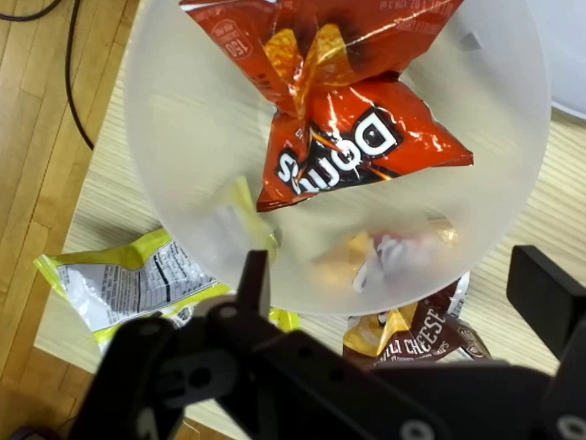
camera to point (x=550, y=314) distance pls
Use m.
0.13
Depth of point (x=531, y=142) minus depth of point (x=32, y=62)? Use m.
-0.86
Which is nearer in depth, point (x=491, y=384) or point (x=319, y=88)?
point (x=491, y=384)
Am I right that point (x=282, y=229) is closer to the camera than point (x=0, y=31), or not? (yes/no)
Yes.
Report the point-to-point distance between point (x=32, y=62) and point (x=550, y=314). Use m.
1.23
